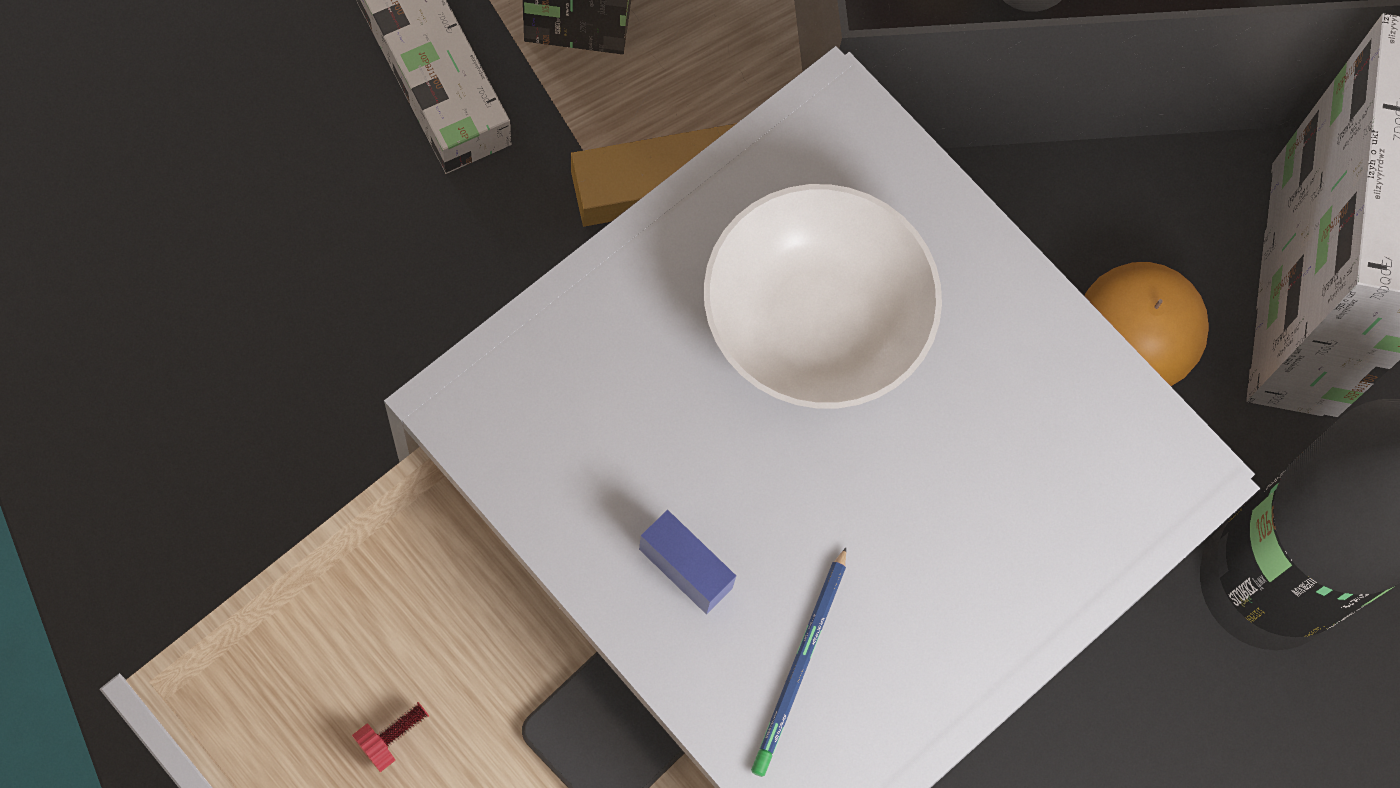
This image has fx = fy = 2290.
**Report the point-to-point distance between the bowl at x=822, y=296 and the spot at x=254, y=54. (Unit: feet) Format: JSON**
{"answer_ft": 1.6}

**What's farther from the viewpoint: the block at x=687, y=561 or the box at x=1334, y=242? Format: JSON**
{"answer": "box"}

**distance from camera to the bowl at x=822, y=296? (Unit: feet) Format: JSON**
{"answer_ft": 3.9}

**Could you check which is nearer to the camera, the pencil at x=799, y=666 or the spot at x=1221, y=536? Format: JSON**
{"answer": "pencil at x=799, y=666"}

